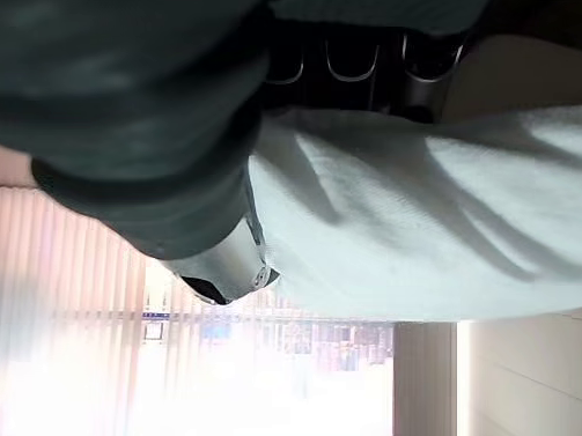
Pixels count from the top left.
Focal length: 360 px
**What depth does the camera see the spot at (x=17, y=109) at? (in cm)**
7.2 centimeters

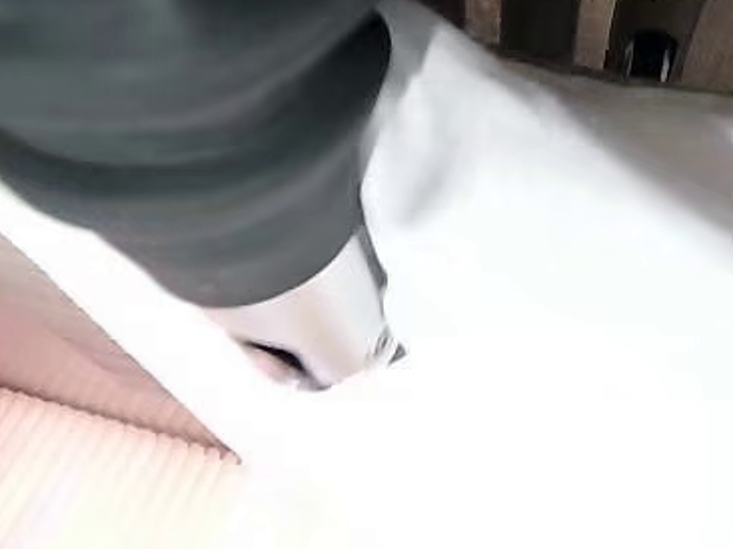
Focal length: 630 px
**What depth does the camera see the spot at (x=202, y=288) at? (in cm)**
9.7 centimeters

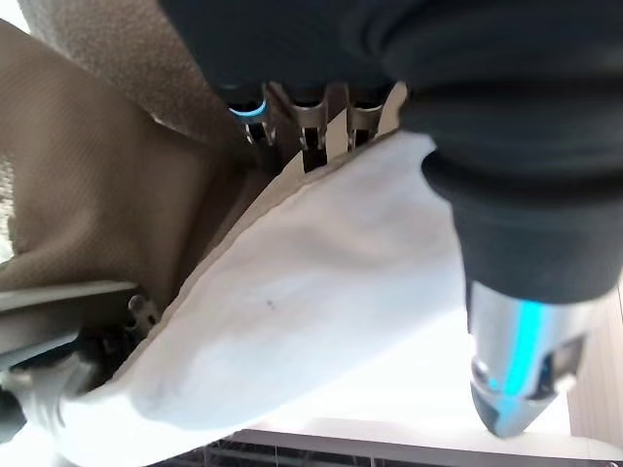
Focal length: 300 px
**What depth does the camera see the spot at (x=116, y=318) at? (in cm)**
16.7 centimeters

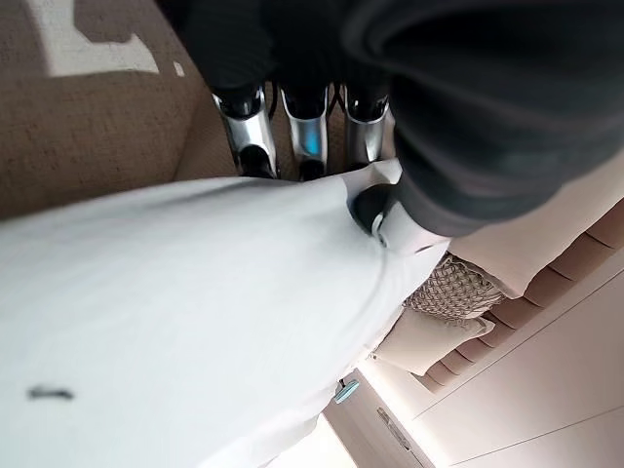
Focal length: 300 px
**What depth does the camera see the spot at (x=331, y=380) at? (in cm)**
14.5 centimeters

